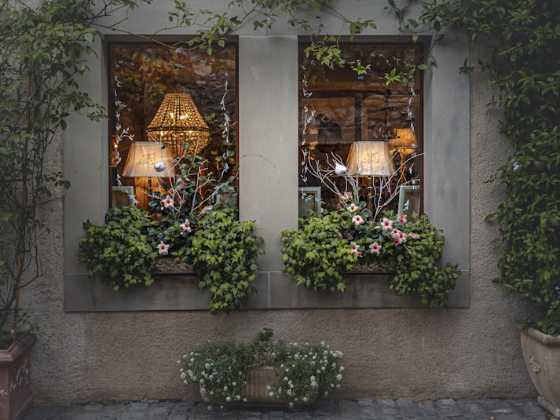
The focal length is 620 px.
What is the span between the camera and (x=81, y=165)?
4.91 meters

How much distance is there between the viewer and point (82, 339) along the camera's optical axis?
4.97 metres

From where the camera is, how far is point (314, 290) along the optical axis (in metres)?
4.96

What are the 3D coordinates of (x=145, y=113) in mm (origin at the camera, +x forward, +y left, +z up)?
(5239, 1140, 820)

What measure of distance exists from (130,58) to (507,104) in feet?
10.0

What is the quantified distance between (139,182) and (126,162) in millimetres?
195

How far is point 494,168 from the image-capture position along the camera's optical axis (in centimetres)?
509

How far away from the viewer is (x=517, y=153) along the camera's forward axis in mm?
4756

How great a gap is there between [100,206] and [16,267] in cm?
80

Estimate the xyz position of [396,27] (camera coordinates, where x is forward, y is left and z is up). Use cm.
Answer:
(501, -94, 148)

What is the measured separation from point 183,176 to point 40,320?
1623 mm

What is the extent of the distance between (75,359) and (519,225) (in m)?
3.66

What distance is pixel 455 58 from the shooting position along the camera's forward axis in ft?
16.5

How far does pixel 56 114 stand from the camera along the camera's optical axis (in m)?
4.52

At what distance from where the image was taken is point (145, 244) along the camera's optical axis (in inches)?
193

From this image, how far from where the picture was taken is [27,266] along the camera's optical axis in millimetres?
4855

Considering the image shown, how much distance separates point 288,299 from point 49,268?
1.93 meters

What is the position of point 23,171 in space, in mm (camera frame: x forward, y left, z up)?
(4557, 1891, 284)
